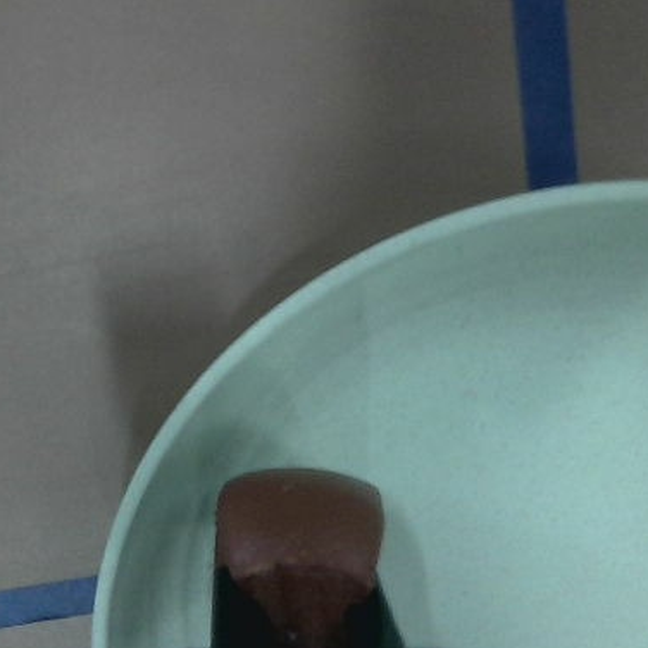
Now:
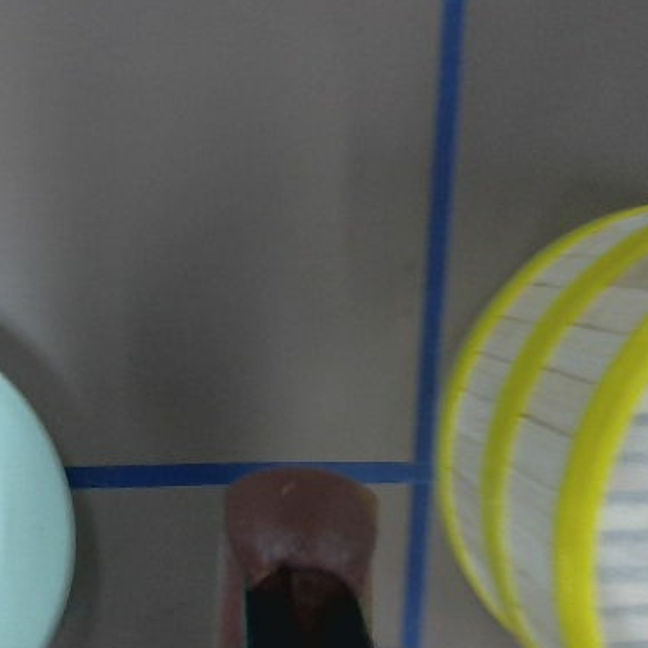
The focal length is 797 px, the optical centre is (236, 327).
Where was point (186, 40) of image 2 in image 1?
out of view
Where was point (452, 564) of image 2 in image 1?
out of view
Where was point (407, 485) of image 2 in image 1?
out of view
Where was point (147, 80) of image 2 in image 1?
out of view
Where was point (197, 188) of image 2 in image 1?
out of view
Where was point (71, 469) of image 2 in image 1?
out of view
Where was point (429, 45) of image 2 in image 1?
out of view
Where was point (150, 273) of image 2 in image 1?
out of view
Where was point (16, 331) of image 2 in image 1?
out of view
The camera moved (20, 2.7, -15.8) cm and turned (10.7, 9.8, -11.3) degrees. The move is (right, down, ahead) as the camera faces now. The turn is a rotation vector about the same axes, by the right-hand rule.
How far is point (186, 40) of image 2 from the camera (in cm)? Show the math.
Same point in image 1: out of view, so can't triangulate
Depth by eye ≈ 33.4 cm
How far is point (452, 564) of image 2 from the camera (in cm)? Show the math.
Same point in image 1: out of view, so can't triangulate
Depth by eye ≈ 37.1 cm
